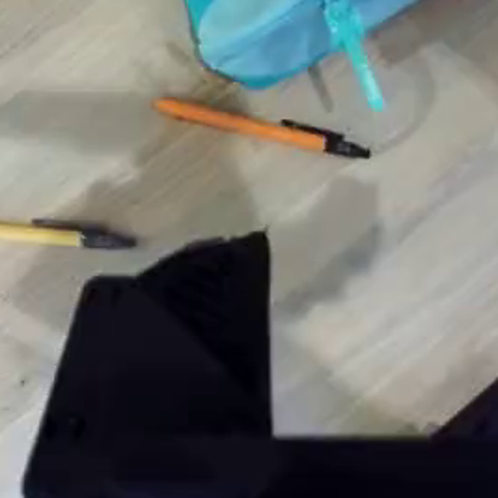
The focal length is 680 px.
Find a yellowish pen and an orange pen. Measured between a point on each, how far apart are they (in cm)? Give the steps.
Yellowish pen: pixel (8, 232), depth ≈ 41.7 cm
Orange pen: pixel (260, 129), depth ≈ 44.4 cm
Gap in the image plane ≈ 16.7 cm
Depth gap = 44.4 - 41.7 = 2.7 cm
Total distance = √(gap in the image plane² + depth gap²) = √(16.7² + 2.7²) = 16.9 cm
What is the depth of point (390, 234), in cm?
47.7
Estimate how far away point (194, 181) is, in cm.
44.5
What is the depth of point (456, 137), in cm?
48.4
